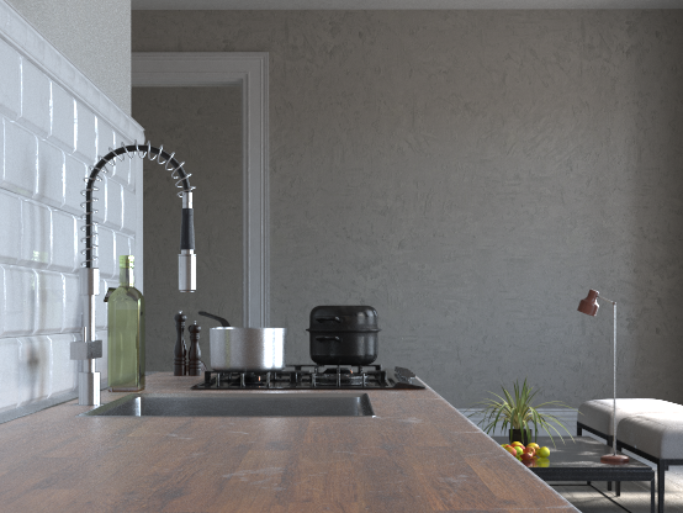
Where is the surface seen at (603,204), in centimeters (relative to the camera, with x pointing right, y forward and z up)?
(197, 827, 39)

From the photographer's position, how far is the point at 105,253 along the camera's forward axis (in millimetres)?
2476

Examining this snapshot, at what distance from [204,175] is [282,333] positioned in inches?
329

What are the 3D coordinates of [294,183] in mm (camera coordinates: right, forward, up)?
(-359, 8279, 551)

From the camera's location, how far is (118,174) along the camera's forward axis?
265cm

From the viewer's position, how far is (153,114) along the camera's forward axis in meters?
10.7

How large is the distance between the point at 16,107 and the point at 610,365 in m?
6.98

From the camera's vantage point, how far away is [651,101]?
831cm

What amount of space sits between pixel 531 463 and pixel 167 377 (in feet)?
9.60

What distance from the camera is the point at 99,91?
2440 mm

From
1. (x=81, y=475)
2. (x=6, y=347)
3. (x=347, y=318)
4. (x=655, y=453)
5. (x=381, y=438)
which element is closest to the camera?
(x=81, y=475)

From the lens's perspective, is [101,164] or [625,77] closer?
[101,164]

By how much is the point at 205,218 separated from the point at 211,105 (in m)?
1.10

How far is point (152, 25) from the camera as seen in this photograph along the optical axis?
8.33 m

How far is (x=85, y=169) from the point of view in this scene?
2310 mm

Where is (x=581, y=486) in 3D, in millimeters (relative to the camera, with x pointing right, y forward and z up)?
(1395, 6304, -1339)

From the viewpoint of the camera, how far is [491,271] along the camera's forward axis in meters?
8.24

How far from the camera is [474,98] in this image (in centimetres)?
831

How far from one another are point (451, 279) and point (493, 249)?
39 cm

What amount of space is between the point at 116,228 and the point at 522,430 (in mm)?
3302

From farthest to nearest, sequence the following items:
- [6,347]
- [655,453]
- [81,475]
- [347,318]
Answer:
[655,453] > [347,318] > [6,347] > [81,475]

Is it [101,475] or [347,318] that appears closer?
[101,475]

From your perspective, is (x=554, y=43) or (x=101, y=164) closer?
(x=101, y=164)
